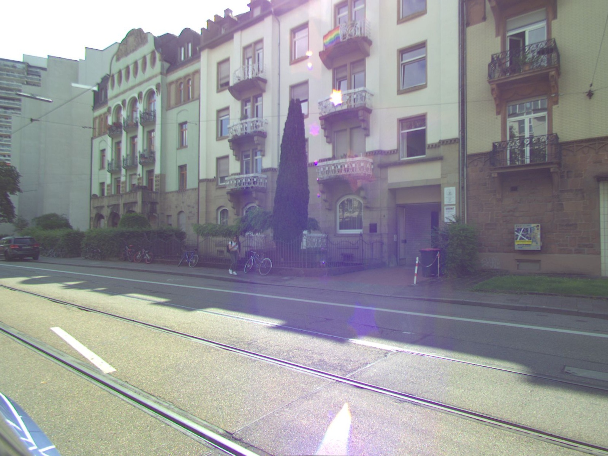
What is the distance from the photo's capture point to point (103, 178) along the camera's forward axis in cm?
4044

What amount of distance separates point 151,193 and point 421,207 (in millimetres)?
22026

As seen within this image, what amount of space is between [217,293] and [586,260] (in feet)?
43.7

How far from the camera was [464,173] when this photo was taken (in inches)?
659

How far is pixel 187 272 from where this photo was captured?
1739 cm

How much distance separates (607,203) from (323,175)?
1275 cm

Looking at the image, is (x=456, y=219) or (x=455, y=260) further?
(x=456, y=219)

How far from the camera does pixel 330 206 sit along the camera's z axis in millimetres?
21009

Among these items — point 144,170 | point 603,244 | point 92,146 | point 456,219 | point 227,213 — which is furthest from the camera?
point 92,146

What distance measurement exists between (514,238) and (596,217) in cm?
283

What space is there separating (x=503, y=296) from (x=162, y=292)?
9.46 m

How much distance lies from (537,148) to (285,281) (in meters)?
15.4

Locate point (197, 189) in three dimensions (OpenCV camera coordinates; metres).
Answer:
(-8.17, -2.86, 29.55)

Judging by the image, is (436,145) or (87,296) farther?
(436,145)

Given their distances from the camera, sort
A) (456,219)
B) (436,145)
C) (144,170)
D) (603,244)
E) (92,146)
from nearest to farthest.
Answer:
1. (603,244)
2. (456,219)
3. (436,145)
4. (144,170)
5. (92,146)

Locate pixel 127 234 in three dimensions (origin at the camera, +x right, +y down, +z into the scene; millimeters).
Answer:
(-11394, 381, 24991)

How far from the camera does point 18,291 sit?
11203mm

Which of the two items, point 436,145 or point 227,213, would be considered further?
point 227,213

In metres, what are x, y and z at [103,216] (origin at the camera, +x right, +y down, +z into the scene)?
(-18.49, -1.07, 35.61)

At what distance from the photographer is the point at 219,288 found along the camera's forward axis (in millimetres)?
12313

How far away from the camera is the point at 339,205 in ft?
69.5

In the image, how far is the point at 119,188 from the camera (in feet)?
129

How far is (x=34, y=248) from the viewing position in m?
27.9
